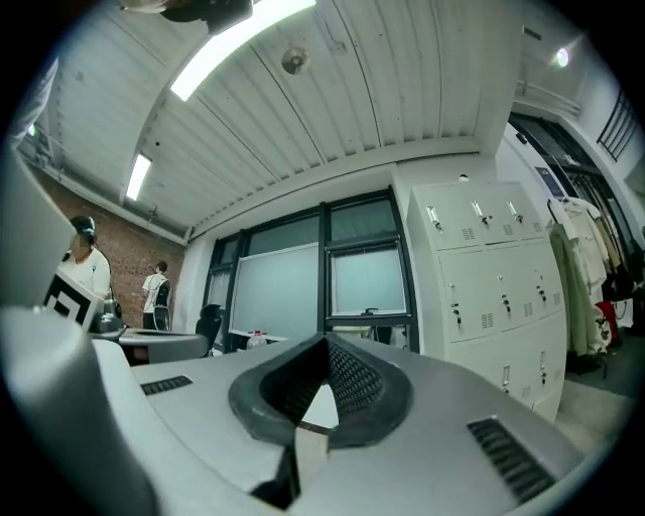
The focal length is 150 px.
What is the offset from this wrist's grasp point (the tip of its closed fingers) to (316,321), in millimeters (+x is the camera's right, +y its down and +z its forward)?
(-88, 624, 1483)

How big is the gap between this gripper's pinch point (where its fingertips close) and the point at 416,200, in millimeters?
966

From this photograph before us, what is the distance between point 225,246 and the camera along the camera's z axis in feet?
9.324

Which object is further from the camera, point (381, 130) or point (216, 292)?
point (216, 292)

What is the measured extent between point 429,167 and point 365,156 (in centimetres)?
74.9

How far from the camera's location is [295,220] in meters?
2.270

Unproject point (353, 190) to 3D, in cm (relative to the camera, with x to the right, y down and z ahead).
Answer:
(35.4, -88.8, 183.6)

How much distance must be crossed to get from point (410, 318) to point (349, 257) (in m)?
0.905

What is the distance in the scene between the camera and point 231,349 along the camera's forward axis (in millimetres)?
1941

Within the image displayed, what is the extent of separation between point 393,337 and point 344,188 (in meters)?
1.783

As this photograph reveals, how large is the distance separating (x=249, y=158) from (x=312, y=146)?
0.818m

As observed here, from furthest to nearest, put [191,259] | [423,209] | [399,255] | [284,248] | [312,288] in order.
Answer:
1. [191,259]
2. [284,248]
3. [312,288]
4. [399,255]
5. [423,209]

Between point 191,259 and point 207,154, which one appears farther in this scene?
point 191,259

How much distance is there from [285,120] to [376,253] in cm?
172.6

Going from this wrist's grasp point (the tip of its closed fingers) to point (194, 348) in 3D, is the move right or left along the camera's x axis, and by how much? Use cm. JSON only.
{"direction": "left", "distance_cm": 13.8}

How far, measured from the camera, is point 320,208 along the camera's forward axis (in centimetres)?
200.1

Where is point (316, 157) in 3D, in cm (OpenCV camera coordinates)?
(-10.8, -126.8, 167.3)

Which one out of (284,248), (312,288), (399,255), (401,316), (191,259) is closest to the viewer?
(401,316)

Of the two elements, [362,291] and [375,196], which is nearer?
[362,291]

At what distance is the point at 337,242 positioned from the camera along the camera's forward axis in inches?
67.99

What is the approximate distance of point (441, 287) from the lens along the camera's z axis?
60.8 cm

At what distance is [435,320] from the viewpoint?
653 mm

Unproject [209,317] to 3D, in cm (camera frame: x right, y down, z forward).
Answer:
(-122.0, 60.7, 130.9)

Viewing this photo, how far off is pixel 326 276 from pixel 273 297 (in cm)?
79.8

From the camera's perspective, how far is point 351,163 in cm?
163.7

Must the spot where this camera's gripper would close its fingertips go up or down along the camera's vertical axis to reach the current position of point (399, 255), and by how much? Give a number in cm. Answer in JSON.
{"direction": "up", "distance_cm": 9.9}

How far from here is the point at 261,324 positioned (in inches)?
72.98
